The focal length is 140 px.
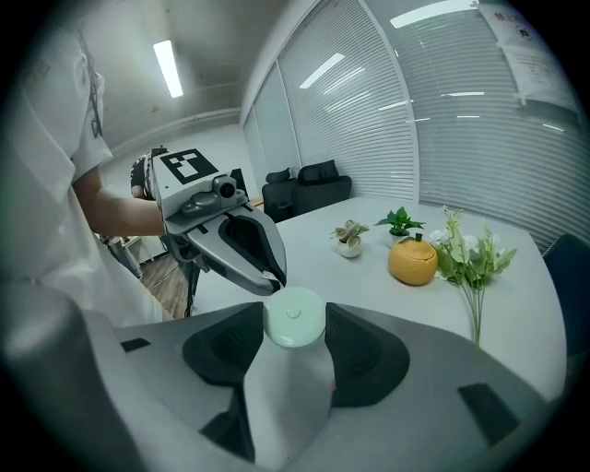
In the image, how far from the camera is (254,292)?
0.124 metres

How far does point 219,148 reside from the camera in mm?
2778

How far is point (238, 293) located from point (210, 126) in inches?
156.35

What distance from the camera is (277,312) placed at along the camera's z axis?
9.9 centimetres

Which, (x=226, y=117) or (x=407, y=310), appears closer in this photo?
(x=407, y=310)

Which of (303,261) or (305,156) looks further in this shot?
(305,156)

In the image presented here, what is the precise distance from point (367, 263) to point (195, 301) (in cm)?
43.3

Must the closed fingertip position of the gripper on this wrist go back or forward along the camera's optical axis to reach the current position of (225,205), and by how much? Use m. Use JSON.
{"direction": "forward", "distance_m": 0.047}

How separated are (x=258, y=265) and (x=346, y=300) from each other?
0.190 m

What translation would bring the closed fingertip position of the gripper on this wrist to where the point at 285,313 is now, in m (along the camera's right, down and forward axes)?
(0.001, 0.007, -0.009)

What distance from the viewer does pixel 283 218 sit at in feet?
4.136

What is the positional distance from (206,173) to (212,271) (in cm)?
37.1

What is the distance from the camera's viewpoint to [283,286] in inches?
4.91

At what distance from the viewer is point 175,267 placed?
7.212 feet

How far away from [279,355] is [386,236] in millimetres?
420

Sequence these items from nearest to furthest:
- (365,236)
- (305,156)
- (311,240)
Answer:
1. (365,236)
2. (311,240)
3. (305,156)

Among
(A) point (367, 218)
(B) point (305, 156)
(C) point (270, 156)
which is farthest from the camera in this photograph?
(C) point (270, 156)

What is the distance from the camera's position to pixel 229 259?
0.119 m

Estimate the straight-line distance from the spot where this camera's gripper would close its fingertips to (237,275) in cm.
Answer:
4.7

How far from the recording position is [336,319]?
0.261ft

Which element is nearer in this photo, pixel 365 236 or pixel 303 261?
pixel 303 261

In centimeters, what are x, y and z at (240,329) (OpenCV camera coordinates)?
(-3.1, 5.5, 6.8)

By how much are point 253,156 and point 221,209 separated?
10.702 ft

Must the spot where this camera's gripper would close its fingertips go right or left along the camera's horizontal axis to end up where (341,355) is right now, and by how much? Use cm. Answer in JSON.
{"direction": "right", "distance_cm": 3.7}

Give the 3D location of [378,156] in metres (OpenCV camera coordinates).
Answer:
(0.516, -0.479, 0.707)

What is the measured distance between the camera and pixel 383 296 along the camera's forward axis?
21.4cm

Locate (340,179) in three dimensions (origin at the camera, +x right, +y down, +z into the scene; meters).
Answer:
(0.357, -0.422, 0.990)
